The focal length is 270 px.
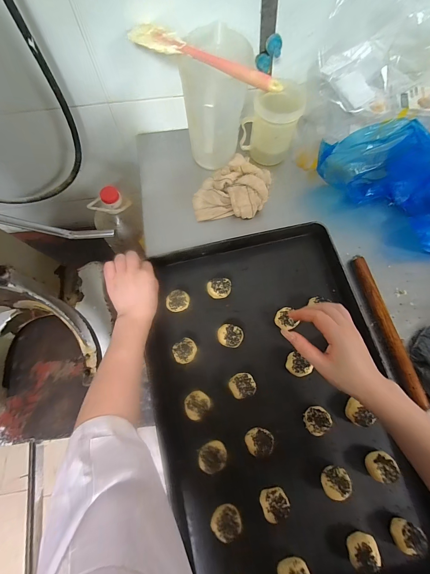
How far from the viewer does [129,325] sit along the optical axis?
1.381 feet

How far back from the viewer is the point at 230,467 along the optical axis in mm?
471

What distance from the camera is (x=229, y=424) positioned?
1.613 ft

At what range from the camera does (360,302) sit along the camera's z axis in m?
0.55

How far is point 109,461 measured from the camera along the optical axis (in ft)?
0.90

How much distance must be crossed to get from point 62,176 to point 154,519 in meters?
0.76

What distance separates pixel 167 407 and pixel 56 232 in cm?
38.3

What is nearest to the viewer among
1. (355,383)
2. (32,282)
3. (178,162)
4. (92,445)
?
(92,445)

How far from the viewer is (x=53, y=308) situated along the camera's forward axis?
58.8cm

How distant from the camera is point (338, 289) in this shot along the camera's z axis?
0.53 metres

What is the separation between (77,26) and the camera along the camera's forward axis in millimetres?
454

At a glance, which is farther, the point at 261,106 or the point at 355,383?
the point at 261,106

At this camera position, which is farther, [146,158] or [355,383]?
[146,158]

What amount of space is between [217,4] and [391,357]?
0.70m

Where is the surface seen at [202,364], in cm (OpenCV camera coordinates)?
(-2.4, 14.6, 50.9)

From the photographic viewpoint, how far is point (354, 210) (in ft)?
2.00

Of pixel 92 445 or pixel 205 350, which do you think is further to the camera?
pixel 205 350

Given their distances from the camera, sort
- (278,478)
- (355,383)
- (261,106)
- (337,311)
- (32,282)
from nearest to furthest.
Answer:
(355,383)
(337,311)
(278,478)
(261,106)
(32,282)

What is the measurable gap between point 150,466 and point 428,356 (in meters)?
0.49

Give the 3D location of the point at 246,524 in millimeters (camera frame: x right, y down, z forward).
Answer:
(50, 382, 437)

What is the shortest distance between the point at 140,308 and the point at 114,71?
462 millimetres

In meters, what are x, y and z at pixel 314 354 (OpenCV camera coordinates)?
(0.135, 0.091, 0.367)

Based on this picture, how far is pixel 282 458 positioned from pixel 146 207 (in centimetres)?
56.9
